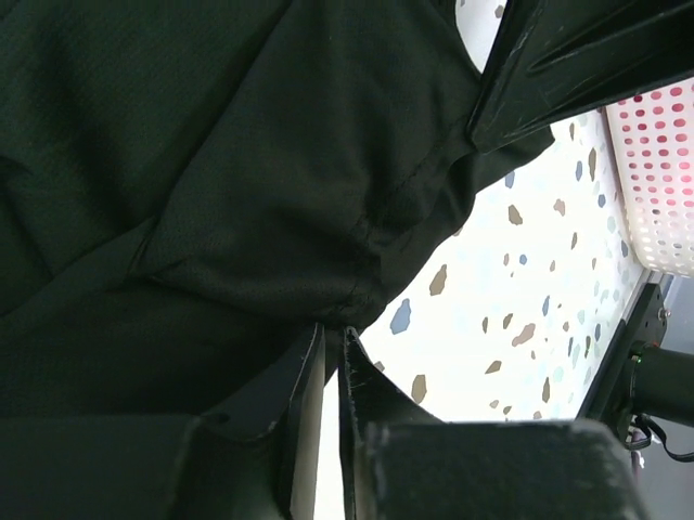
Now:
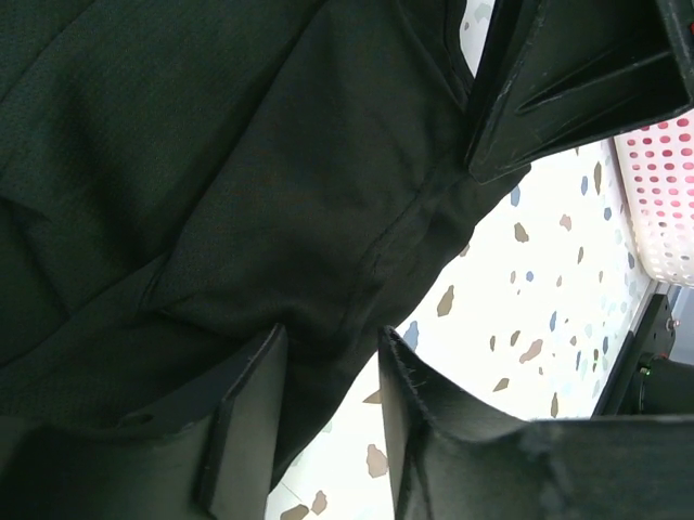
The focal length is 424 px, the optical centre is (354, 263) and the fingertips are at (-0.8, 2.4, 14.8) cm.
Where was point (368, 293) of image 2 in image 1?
[363, 264]
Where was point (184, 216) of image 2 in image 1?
[173, 179]
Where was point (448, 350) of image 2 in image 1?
[440, 330]
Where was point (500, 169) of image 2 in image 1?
[505, 137]
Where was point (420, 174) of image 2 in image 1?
[423, 148]
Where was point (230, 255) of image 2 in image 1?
[221, 220]
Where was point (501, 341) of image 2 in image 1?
[494, 323]
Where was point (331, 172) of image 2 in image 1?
[322, 142]
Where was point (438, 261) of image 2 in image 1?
[432, 239]
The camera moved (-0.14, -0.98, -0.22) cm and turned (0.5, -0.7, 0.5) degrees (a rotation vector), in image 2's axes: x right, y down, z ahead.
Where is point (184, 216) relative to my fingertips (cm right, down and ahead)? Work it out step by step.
Match in image 1: (173, 179)
Lens distortion: small
With the camera's turn undone = (173, 179) rotated by (-0.5, 0.7, -0.5) degrees = (179, 185)
Disparity in y = 185 - 216 = -31 px
Pixels from centre = 185 - 263 = -78 px
Depth = (focal length * move down - pixels from centre * move ahead) / disparity = (424 * (-0.98) - (-78) * (-0.22)) / (-31) = (-415.52 - 17.16) / (-31) = -432.68 / (-31) = 14.0 cm
Right of the camera = (x - centre x) * depth / focal length = (184 - 354) * 14.0 / 424 = -5.6 cm
Down from the camera = (y - centre y) * depth / focal length = (216 - 263) * 14.0 / 424 = -1.6 cm
Offset = (right, down, depth) - fingertips = (-5.6, -1.6, 14.0) - (-0.8, 2.4, 14.8) = (-4.8, -4.0, -0.8) cm
Between the fingers? no
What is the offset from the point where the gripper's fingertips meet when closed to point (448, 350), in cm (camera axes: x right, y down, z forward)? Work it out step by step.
Match in image 1: (440, 330)
Lens distortion: small
With the camera's turn undone = (440, 330) rotated by (-0.5, 0.7, -0.5) degrees = (446, 333)
Disparity in y = 333 - 350 = -17 px
Pixels from centre = 333 - 263 = 70 px
Depth = (focal length * move down - pixels from centre * move ahead) / disparity = (424 * (-0.98) - 70 * (-0.22)) / (-17) = (-415.52 - (-15.4)) / (-17) = -400.12 / (-17) = 23.5 cm
Right of the camera = (x - centre x) * depth / focal length = (448 - 354) * 23.5 / 424 = 5.2 cm
Down from the camera = (y - centre y) * depth / focal length = (350 - 263) * 23.5 / 424 = 4.8 cm
Offset = (right, down, depth) - fingertips = (5.2, 4.8, 23.5) - (-0.8, 2.4, 14.8) = (6.0, 2.4, 8.7) cm
Between the fingers? no
